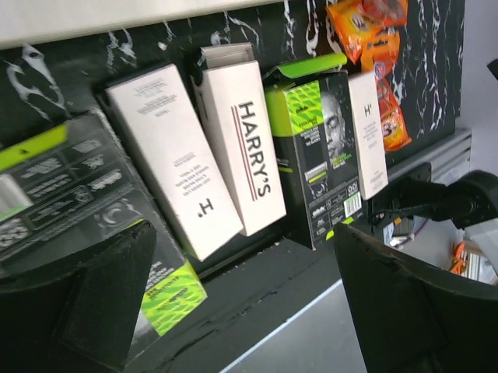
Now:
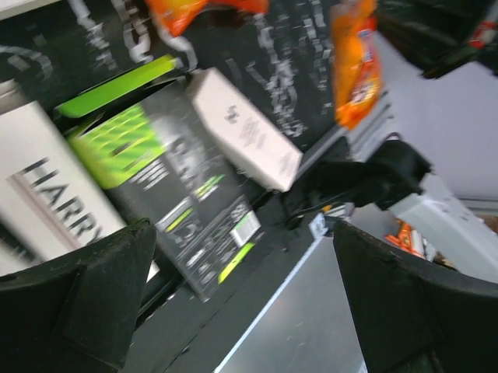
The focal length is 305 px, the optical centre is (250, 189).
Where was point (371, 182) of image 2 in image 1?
[458, 200]
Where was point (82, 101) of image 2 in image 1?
[291, 68]
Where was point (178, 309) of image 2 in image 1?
[278, 256]
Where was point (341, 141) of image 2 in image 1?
[425, 166]
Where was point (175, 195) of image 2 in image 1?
[321, 157]
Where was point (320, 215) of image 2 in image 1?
[391, 225]
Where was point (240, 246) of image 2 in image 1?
[346, 217]
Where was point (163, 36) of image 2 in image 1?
[328, 39]
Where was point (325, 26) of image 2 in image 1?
[435, 64]
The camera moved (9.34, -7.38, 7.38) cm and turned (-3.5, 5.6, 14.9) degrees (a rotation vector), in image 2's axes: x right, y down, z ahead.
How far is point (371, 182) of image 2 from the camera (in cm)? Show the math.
Same point in image 1: (458, 200)
Lens distortion: small
Corrected for the turn = (458, 200) rotated by (3.5, -5.6, -14.9) degrees = (412, 134)
Disparity in y = 134 - 182 = -48 px
Pixels from centre = 134 - 189 = -55 px
Depth = (focal length · move down - pixels from centre · move ahead) / disparity = (305 · (-7.38) - (-55) · 7.38) / (-48) = (-2250.9 - (-405.9)) / (-48) = -1845 / (-48) = 38.4 cm
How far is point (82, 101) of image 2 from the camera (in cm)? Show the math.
Same point in image 1: (291, 68)
Lens distortion: small
Corrected for the turn = (291, 68) rotated by (3.5, -5.6, -14.9) degrees = (226, 44)
Disparity in x = 226 - 82 = 144 px
Pixels from centre = 226 - 250 = -24 px
Depth = (focal length · move right - pixels from centre · move ahead) / disparity = (305 · 9.34 - (-24) · 7.38) / 144 = (2848.7 - (-177.12)) / 144 = 3025.82 / 144 = 21.0 cm
